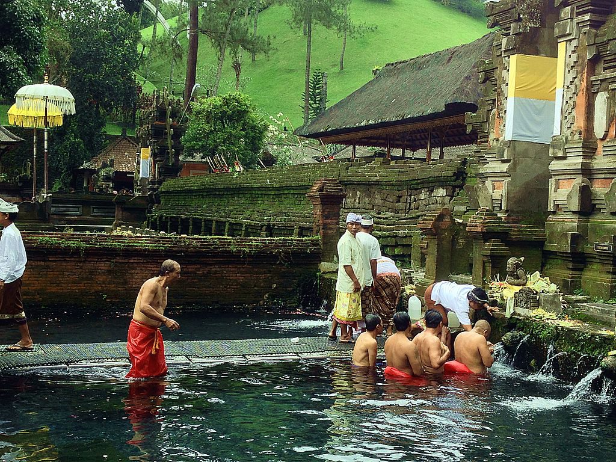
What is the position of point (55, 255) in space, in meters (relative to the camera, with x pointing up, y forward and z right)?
(-0.50, 14.89, -5.17)

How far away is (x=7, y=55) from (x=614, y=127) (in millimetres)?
20403

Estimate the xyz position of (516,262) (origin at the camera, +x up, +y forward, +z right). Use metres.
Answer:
(-0.47, 10.83, 3.10)

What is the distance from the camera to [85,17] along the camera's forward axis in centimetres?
5050

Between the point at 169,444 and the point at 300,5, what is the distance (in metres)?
59.5

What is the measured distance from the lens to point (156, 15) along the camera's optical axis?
6481 centimetres

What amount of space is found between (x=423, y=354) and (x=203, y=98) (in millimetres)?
31093

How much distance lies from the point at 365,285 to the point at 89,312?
706 centimetres

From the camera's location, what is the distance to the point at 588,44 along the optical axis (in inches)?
435

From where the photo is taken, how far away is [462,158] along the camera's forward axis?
1714cm

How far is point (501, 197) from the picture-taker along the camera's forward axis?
1262cm

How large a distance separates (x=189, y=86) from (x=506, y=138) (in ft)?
111

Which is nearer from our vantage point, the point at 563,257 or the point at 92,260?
the point at 563,257

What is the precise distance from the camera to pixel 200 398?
7.80 metres

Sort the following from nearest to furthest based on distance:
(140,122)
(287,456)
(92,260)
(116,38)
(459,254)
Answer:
(287,456) < (459,254) < (92,260) < (140,122) < (116,38)

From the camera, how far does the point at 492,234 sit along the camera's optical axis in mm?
11547

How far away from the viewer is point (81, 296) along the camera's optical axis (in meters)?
15.2

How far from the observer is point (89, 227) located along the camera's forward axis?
22000 millimetres

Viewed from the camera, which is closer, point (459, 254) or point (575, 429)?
point (575, 429)

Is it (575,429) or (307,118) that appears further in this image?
(307,118)

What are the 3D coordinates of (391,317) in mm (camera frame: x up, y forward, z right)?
(-1351, 11297, 1304)

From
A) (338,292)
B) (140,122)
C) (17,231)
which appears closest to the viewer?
(17,231)

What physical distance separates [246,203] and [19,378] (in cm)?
1969
